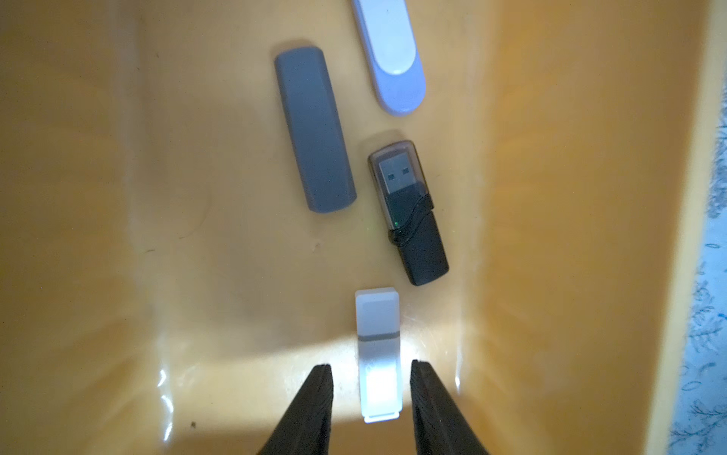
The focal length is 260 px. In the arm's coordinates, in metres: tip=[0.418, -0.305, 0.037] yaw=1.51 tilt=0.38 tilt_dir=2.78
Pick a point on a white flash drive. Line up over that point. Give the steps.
White flash drive: pixel (377, 327)
Where the gripper would land: (363, 350)
Error right in the image ≈ 0.006 m
Error up in the image ≈ 0.010 m
Image right, in the arm's axes = (cos(yaw), sin(yaw)) = (cos(1.51), sin(1.51)) = (0.061, 0.998)
Image up, in the arm's axes = (-sin(yaw), cos(yaw)) = (-0.998, 0.061)
Move = error right · image right + error up · image up = 0.006 · (0.061, 0.998) + 0.010 · (-0.998, 0.061) = (-0.010, 0.007) m
New position = tip + move = (0.418, -0.305) + (-0.010, 0.007) = (0.408, -0.298) m
Distance to move = √((-0.010)² + 0.007²) = 0.012 m
Already lined up (within 0.02 m)? 0.012 < 0.02, so yes
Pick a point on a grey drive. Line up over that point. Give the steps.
Grey drive: pixel (313, 129)
Where the gripper would land: (363, 350)
Error right in the image ≈ -0.018 m
Error up in the image ≈ 0.084 m
Image right, in the arm's axes = (cos(yaw), sin(yaw)) = (cos(1.51), sin(1.51)) = (0.061, 0.998)
Image up, in the arm's axes = (-sin(yaw), cos(yaw)) = (-0.998, 0.061)
Move = error right · image right + error up · image up = -0.018 · (0.061, 0.998) + 0.084 · (-0.998, 0.061) = (-0.085, -0.013) m
New position = tip + move = (0.418, -0.305) + (-0.085, -0.013) = (0.333, -0.318) m
Distance to move = √((-0.085)² + (-0.013)²) = 0.086 m
Already lined up (within 0.02 m)? 0.086 ≥ 0.02, so no
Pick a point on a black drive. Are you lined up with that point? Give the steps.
Black drive: pixel (417, 232)
Where the gripper would land: (363, 350)
Error right in the image ≈ 0.021 m
Error up in the image ≈ 0.048 m
Image right, in the arm's axes = (cos(yaw), sin(yaw)) = (cos(1.51), sin(1.51)) = (0.061, 0.998)
Image up, in the arm's axes = (-sin(yaw), cos(yaw)) = (-0.998, 0.061)
Move = error right · image right + error up · image up = 0.021 · (0.061, 0.998) + 0.048 · (-0.998, 0.061) = (-0.047, 0.024) m
New position = tip + move = (0.418, -0.305) + (-0.047, 0.024) = (0.371, -0.281) m
Distance to move = √((-0.047)² + 0.024²) = 0.053 m
Lined up (within 0.02 m)? 0.053 ≥ 0.02, so no
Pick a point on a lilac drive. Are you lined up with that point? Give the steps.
Lilac drive: pixel (392, 59)
Where the gripper would land: (363, 350)
Error right in the image ≈ 0.010 m
Error up in the image ≈ 0.108 m
Image right, in the arm's axes = (cos(yaw), sin(yaw)) = (cos(1.51), sin(1.51)) = (0.061, 0.998)
Image up, in the arm's axes = (-sin(yaw), cos(yaw)) = (-0.998, 0.061)
Move = error right · image right + error up · image up = 0.010 · (0.061, 0.998) + 0.108 · (-0.998, 0.061) = (-0.107, 0.017) m
New position = tip + move = (0.418, -0.305) + (-0.107, 0.017) = (0.311, -0.288) m
Distance to move = √((-0.107)² + 0.017²) = 0.108 m
Lined up (within 0.02 m)? 0.108 ≥ 0.02, so no
